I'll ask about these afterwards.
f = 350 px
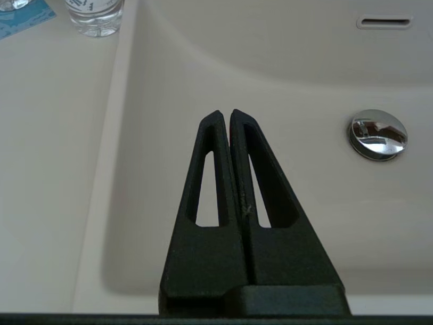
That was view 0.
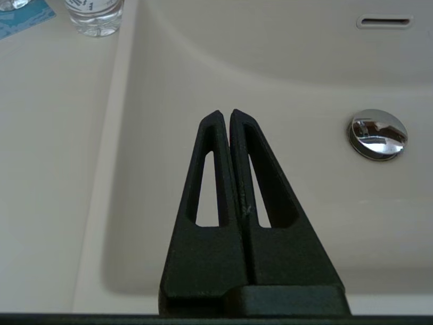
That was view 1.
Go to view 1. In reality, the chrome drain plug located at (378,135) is 0.07 m wide.
